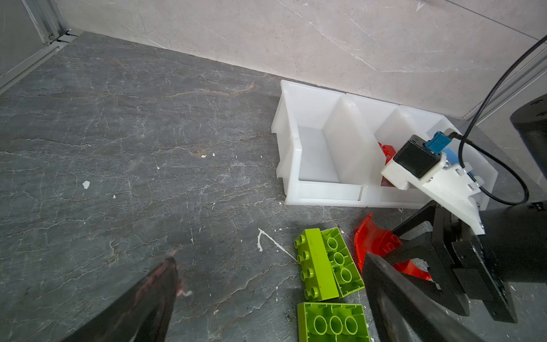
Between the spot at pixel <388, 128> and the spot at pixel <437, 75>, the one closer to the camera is the spot at pixel <388, 128>.
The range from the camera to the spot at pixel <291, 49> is four hundred seventy-four millimetres.
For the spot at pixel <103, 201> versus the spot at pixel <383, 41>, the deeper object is the spot at pixel <383, 41>.
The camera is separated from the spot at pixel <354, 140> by two hundred eighty-nine millimetres.
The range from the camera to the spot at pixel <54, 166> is two hundred seventeen millimetres.
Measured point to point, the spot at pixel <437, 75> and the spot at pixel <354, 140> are four hundred ninety-three millimetres apart.
